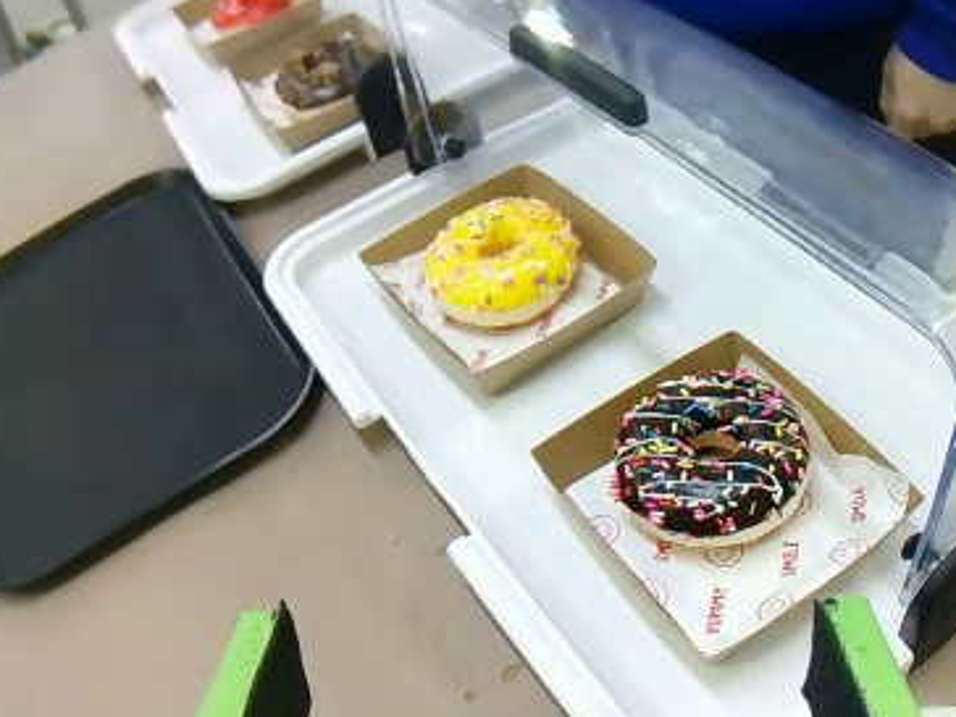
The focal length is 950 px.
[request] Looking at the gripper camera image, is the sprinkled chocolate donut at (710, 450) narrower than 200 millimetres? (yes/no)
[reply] Yes
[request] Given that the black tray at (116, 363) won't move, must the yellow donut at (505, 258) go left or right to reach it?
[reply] Left
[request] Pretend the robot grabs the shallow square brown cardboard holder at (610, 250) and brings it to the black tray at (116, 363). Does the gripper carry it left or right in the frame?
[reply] Left
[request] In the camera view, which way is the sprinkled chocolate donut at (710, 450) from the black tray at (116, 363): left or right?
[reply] Right
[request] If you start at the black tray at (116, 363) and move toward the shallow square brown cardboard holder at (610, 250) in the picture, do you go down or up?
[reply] Up
